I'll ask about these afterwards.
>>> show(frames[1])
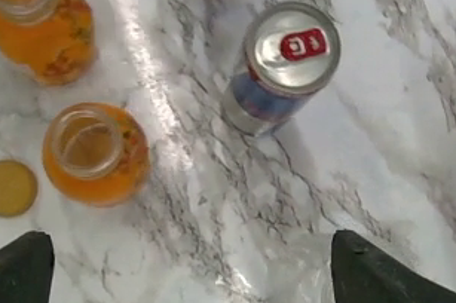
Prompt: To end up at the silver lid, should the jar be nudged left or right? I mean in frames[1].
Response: right

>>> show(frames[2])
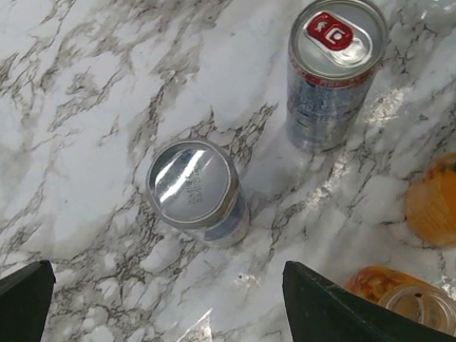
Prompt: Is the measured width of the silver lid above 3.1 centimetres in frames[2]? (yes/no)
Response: yes

